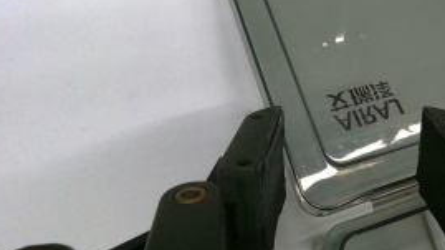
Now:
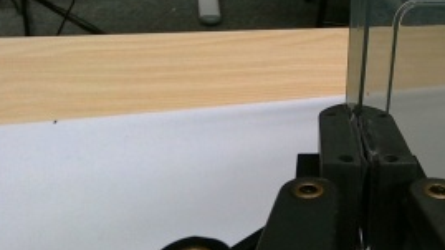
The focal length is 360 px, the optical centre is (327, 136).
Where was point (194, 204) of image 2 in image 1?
[84, 36]
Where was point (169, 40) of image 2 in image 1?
out of view
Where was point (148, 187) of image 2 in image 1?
[0, 9]
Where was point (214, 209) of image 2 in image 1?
[117, 43]
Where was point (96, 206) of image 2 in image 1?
out of view
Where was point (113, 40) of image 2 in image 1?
out of view
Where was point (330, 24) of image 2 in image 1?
out of view
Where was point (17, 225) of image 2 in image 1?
out of view
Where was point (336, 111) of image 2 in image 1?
on the gripper
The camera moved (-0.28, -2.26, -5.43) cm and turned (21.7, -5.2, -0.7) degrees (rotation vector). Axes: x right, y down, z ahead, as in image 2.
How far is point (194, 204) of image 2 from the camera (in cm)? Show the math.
In image 1: (84, 36)
Lens distortion: small
Without the rotation = (84, 36) rotated by (-21.7, 5.2, 0.7) degrees = (136, 174)
Disparity in x = 136 − 194 = -58 px
Pixels from centre = 136 − 327 = -191 px
Depth = (focal length × move right − pixels from centre × move ahead) ÷ disparity = (360 × (-0.28) − (-191) × (-5.43)) ÷ (-58) = (-100.8 − 1037.13) ÷ (-58) = -1137.93 ÷ (-58) = 19.6 cm
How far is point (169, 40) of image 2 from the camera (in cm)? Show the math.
In image 1: out of view, so can't triangulate
Depth ≈ 28.9 cm
